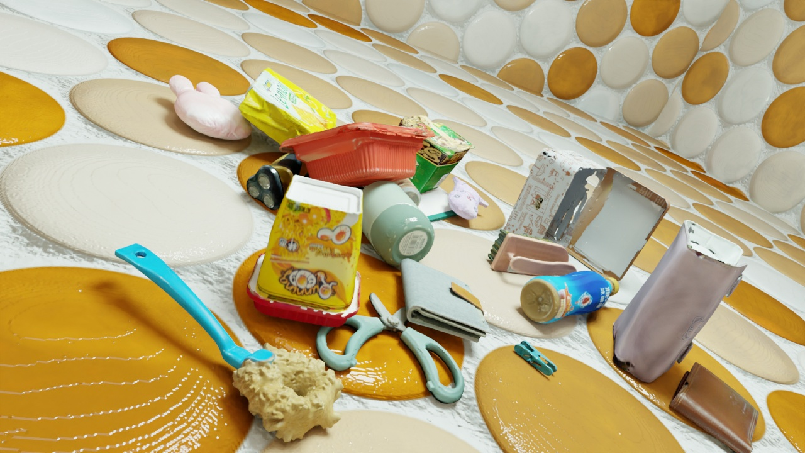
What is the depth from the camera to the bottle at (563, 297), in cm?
85.6
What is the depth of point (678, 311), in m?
0.738
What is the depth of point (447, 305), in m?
0.690
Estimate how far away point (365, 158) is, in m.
0.787
